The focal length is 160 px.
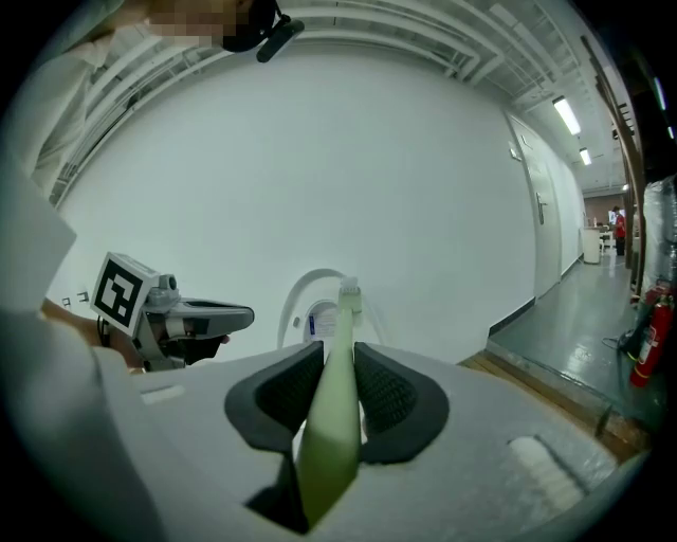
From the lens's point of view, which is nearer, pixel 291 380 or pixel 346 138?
pixel 291 380

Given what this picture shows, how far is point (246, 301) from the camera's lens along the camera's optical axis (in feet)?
2.105

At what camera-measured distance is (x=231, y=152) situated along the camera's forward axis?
578mm

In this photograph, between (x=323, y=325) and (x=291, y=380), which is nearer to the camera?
(x=291, y=380)

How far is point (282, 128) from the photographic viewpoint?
0.596m

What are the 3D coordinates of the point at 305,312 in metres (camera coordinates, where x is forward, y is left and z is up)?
(0.591, 0.127, -0.177)

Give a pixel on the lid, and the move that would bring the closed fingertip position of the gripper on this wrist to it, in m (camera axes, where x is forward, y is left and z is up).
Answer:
(312,301), offset (0.497, 0.093, -0.081)

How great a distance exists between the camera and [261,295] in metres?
0.646

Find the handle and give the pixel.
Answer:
(330, 418)

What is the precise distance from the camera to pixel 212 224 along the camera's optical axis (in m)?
0.600

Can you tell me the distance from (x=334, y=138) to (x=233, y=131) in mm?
513

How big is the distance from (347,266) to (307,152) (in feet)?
1.773

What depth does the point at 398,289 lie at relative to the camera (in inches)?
28.20

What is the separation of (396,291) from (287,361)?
70.6cm

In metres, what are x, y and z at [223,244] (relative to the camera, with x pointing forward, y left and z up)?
(0.613, 0.504, 0.099)

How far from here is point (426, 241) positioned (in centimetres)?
71.3

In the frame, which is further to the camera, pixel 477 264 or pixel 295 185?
pixel 477 264

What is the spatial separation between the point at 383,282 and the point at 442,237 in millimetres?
392

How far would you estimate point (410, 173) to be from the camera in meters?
0.680
